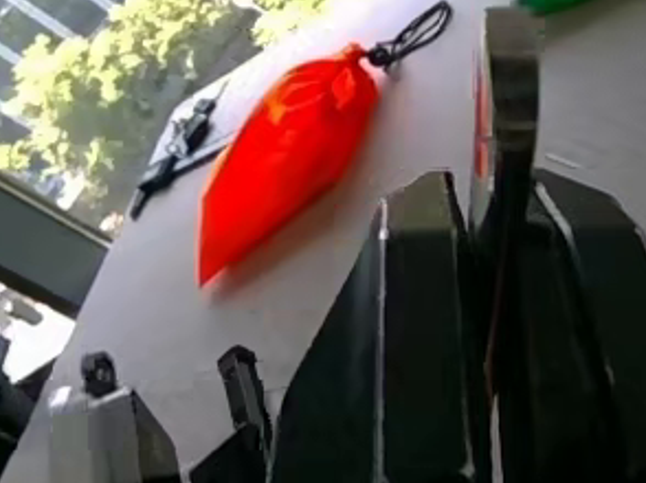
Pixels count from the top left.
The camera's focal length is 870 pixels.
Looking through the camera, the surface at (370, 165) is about 617 millimetres away.
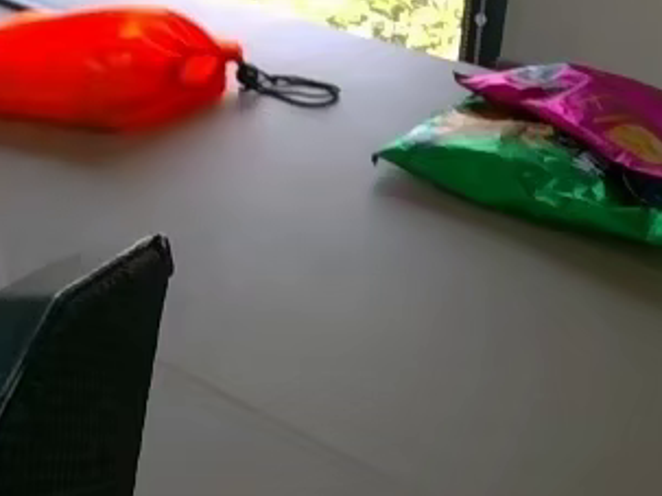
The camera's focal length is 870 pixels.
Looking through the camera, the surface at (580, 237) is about 493 millimetres away.
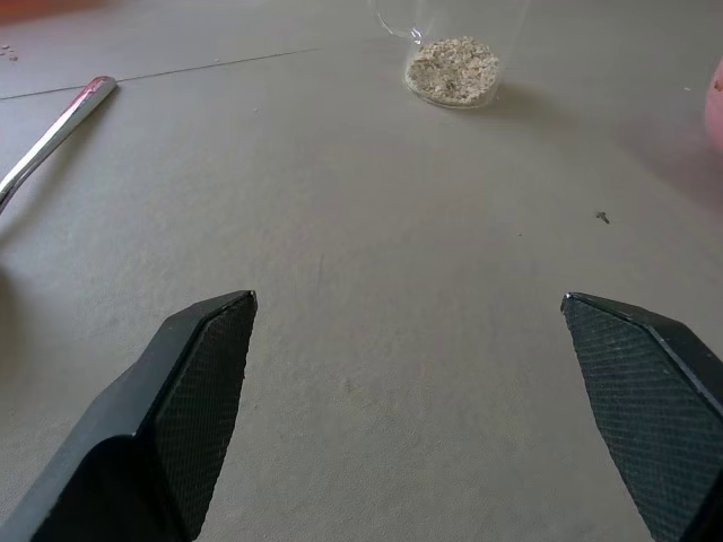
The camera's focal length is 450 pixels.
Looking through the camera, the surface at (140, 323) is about 152 millimetres away.
